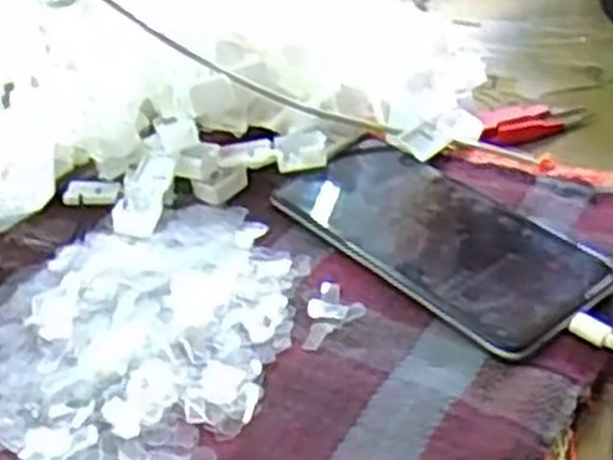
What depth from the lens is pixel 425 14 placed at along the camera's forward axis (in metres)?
0.720

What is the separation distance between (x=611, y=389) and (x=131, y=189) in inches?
9.69

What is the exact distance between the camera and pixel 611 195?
0.471 meters

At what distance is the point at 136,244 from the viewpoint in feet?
1.470

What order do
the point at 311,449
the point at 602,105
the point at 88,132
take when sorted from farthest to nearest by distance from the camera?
the point at 602,105 > the point at 88,132 > the point at 311,449

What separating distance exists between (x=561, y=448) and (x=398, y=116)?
0.701 ft

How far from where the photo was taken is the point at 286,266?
17.41 inches

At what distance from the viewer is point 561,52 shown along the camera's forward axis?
2.121ft

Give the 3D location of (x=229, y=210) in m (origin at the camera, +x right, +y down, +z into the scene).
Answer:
(-0.039, -0.010, 0.488)

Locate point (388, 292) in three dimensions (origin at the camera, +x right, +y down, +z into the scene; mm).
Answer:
(36, 27, 421)

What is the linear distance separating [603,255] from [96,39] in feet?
1.149

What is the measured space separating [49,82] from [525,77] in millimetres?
295

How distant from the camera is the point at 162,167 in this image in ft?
1.594

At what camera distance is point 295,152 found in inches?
19.57

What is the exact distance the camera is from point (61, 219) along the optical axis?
48.9 centimetres

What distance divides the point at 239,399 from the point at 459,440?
0.284 feet

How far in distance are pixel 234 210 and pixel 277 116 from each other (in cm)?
6.4

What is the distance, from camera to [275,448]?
0.359m

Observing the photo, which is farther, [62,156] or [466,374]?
[62,156]

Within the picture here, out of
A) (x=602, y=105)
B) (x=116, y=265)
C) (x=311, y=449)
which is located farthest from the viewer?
(x=602, y=105)

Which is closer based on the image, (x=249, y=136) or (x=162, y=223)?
(x=162, y=223)

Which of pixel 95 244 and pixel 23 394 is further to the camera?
pixel 95 244

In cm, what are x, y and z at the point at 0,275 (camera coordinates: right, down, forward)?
(-14.0, 2.1, 44.5)
